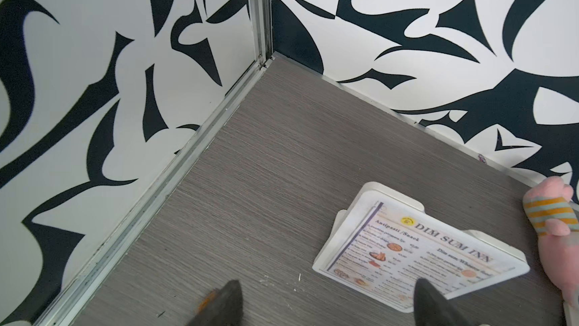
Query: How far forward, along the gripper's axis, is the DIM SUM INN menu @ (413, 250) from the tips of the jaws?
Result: Approx. 11.4 centimeters.
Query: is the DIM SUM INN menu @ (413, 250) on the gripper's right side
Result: Yes.
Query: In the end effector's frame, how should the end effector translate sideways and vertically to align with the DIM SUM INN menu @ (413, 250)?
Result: Right 9.6 centimeters, down 9.6 centimeters.
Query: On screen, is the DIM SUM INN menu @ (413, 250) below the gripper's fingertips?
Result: No.
